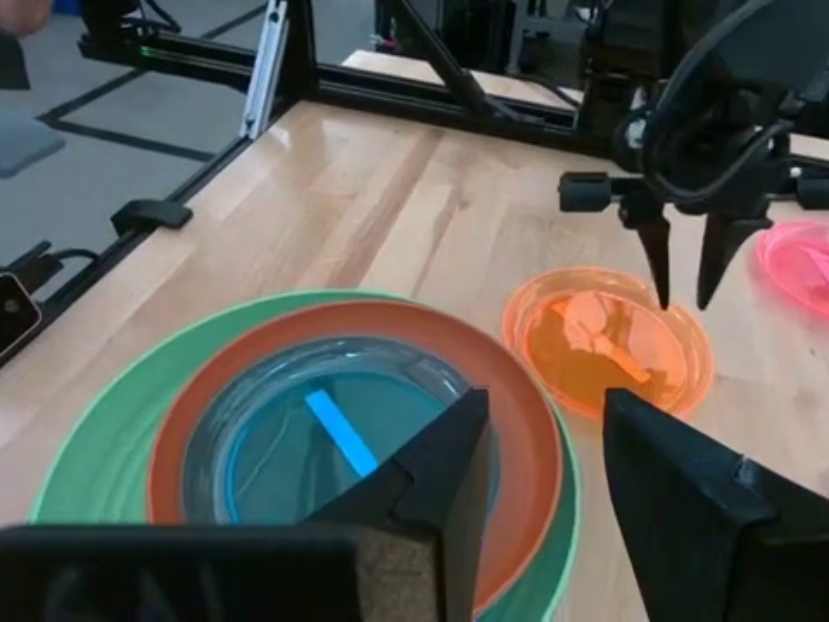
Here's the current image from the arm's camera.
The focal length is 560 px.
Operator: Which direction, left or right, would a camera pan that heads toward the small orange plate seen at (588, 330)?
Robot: Right
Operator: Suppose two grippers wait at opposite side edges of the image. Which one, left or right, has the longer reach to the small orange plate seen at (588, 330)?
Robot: Left
